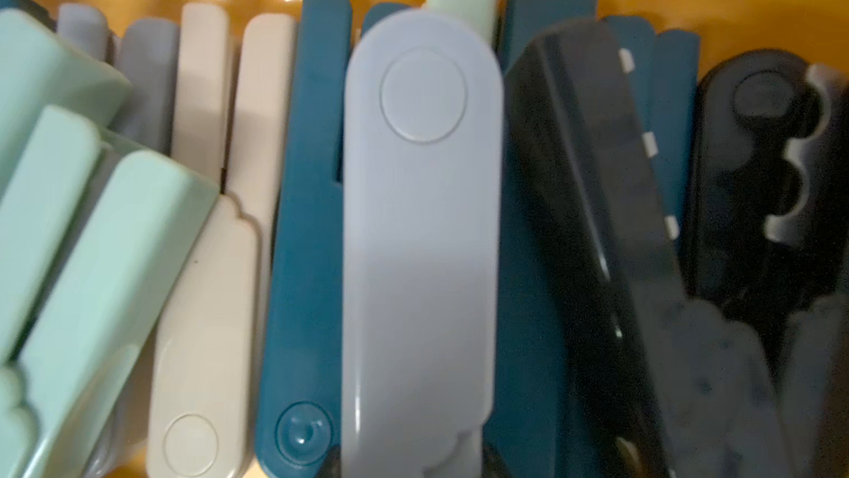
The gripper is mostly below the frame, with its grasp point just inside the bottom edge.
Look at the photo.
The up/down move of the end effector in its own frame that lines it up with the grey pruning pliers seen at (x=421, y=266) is 5.3 cm up.
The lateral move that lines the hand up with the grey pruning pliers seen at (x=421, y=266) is 0.1 cm right.
